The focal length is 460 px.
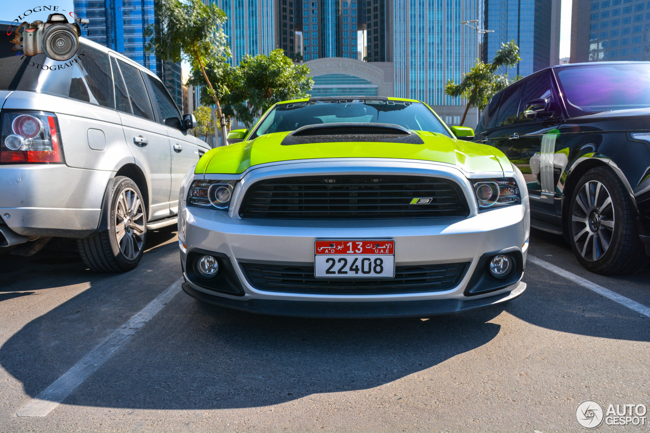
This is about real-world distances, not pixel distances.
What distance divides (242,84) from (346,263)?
26140 mm

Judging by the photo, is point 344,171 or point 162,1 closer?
point 344,171

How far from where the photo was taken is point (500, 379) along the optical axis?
2.07m

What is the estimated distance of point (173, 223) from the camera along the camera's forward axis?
4.83 m

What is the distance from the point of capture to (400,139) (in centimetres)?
282

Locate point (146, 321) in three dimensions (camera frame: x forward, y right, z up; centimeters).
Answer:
(284, -111, -65)

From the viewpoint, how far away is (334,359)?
90.7 inches

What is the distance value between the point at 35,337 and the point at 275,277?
1.45 m

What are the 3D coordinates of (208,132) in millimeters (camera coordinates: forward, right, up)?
(71000, -18033, 12965)

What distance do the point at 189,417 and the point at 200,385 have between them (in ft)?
0.84

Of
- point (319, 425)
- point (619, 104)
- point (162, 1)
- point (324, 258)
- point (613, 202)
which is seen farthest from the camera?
point (162, 1)

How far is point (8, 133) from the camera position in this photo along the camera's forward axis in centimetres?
292

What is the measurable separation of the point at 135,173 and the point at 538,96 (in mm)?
4255

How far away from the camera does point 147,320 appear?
2.87 meters

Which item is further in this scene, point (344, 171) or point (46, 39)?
point (46, 39)

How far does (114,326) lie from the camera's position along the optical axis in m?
2.77

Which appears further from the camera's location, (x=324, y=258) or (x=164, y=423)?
(x=324, y=258)

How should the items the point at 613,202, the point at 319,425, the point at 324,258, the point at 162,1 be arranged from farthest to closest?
the point at 162,1 → the point at 613,202 → the point at 324,258 → the point at 319,425

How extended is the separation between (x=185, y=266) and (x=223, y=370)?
0.67 meters

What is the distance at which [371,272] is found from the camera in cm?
228

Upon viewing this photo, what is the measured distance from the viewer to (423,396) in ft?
6.36

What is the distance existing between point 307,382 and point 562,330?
1539mm

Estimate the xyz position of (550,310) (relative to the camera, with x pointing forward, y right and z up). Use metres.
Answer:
(2.94, 1.45, -0.61)
